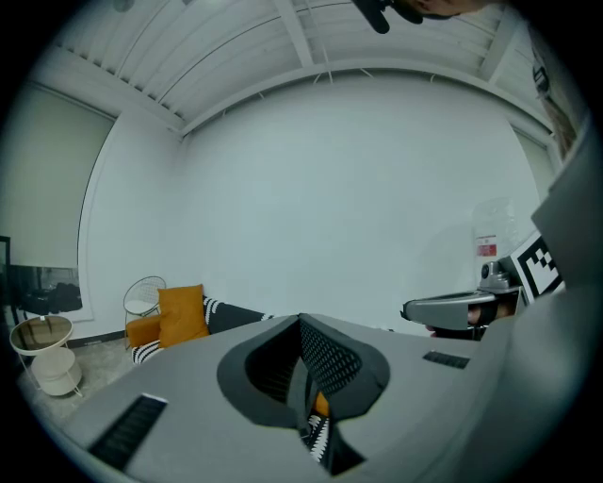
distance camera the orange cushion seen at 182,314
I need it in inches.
32.6 in
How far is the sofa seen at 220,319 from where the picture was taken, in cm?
92.5 cm
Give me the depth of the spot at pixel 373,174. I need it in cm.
77.6 cm
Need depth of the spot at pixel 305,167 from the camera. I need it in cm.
91.6 cm
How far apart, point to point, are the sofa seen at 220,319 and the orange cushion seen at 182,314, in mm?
312 mm
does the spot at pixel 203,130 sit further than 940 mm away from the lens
yes
